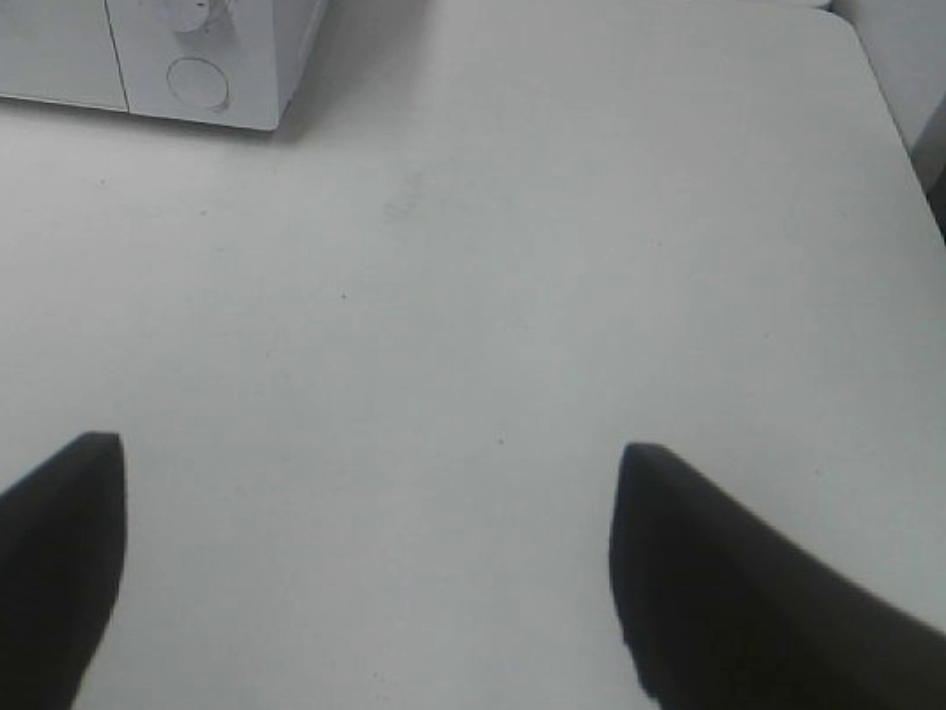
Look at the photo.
In order to align with the round door button at pixel (195, 80), should the arm translate left or right?
Answer: Left
The round door button at pixel (195, 80): how far in front of the fingers, along the direction the hand points? No need to be exact. Write numbers in words.
Answer: Forty-two centimetres
